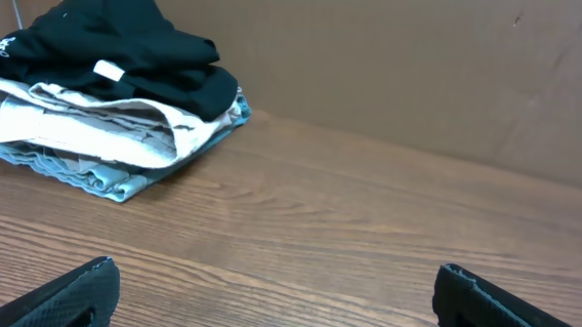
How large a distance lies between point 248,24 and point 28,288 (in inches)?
17.70

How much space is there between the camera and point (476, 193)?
1.754 ft

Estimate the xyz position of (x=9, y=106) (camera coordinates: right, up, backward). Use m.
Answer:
(-0.284, 0.058, -0.321)

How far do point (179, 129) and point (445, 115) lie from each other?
1.541ft

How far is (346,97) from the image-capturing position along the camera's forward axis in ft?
1.934

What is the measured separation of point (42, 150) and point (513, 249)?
566 mm

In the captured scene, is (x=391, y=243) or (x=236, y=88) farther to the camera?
(x=236, y=88)

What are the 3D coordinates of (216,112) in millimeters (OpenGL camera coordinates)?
(-88, 61, -391)

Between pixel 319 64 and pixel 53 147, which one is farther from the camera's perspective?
pixel 319 64

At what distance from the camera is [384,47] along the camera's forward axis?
0.536 meters

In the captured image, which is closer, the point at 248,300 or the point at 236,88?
the point at 248,300

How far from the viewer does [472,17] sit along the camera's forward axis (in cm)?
50.2

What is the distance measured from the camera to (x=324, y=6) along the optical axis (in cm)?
50.7

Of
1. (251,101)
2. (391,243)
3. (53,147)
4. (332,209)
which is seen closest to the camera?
(53,147)

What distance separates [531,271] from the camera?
400mm

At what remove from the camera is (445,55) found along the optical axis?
1.763ft

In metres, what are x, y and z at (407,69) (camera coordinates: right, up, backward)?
(0.191, 0.156, -0.553)

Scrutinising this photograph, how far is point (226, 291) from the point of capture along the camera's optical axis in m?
0.280

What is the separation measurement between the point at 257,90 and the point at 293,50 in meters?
0.098

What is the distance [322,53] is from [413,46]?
0.473 ft

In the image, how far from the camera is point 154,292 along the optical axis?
0.863ft

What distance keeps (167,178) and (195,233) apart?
9.3 cm

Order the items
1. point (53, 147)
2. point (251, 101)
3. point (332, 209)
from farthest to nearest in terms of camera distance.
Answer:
1. point (251, 101)
2. point (332, 209)
3. point (53, 147)
